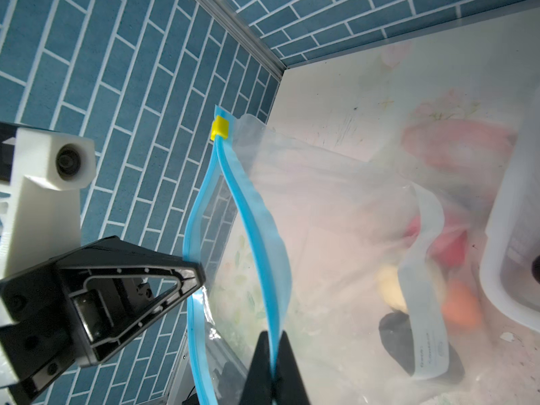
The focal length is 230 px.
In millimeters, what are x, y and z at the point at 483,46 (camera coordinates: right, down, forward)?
(323, -221, 354)

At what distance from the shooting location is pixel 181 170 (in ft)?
1.94

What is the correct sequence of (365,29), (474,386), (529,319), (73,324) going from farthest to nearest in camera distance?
(365,29)
(474,386)
(529,319)
(73,324)

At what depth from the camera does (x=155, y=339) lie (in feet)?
2.09

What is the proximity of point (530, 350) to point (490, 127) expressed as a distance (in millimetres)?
263

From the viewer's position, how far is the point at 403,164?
1.270 ft

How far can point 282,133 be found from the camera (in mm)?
617

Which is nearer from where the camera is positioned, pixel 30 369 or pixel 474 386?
pixel 30 369

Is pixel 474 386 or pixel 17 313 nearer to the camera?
pixel 17 313

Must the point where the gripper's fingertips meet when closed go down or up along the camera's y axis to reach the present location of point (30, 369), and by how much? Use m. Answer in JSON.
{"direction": "down", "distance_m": 0.021}

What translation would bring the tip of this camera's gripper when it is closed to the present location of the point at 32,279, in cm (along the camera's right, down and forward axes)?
(-11.4, -1.9, 1.7)

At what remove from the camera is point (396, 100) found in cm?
42.5

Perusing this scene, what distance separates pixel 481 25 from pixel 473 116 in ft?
0.48

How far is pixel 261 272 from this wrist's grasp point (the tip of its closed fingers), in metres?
0.03

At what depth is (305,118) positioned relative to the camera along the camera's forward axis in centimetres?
57.1

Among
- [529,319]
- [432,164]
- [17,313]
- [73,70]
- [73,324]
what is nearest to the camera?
[17,313]

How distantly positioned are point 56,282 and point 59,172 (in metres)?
0.06

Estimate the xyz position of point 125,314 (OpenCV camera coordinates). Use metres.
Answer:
(-0.092, 0.067, 0.143)

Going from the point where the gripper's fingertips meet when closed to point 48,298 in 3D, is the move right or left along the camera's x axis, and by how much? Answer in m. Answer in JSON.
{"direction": "left", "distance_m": 0.113}

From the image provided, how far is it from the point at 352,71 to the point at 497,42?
0.756 ft

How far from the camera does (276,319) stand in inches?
3.37

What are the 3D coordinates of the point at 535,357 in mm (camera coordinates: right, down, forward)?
(291, 159, 241)

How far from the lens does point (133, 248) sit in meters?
0.14

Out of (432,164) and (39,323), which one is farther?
(432,164)

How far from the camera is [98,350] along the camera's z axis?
0.13m

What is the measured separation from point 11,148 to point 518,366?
473 millimetres

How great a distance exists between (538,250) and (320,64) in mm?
526
